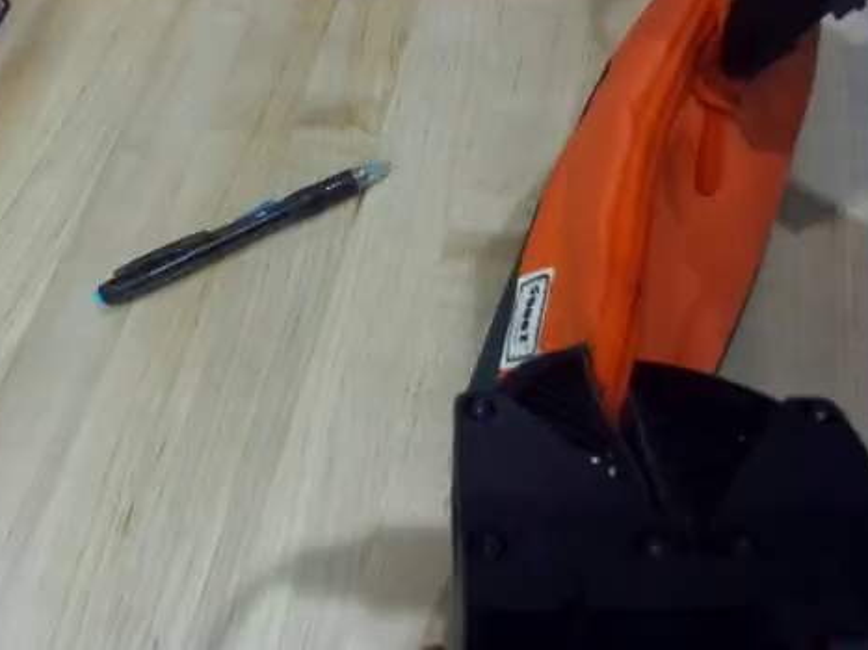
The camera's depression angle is 66 deg.
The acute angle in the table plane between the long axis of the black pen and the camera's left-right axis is 27 deg.
